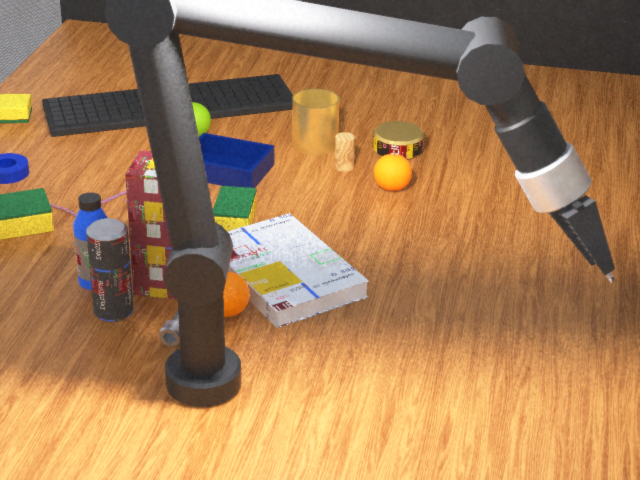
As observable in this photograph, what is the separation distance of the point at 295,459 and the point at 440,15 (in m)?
1.215

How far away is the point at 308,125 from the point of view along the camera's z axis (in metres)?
2.106

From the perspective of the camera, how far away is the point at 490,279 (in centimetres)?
181.8

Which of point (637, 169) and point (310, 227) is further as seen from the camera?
point (637, 169)

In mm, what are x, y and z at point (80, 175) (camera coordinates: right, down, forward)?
(-384, -103, 2058)

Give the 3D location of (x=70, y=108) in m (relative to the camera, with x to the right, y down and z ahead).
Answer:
(-0.433, -0.228, 2.229)

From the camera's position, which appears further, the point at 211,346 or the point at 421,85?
the point at 421,85

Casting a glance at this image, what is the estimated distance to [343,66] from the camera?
2.446 meters

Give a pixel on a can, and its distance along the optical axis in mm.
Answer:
(110, 269), 1664 mm

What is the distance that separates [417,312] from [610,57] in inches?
36.01

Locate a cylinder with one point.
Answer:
(344,152)

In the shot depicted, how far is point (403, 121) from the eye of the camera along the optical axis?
2168 mm

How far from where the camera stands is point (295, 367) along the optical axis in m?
1.634

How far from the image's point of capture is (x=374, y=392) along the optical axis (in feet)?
5.227

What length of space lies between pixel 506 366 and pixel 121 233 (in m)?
0.522

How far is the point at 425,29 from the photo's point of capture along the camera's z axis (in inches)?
53.75

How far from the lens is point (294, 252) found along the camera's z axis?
182.0cm

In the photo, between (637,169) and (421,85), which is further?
(421,85)

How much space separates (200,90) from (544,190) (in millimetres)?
1022
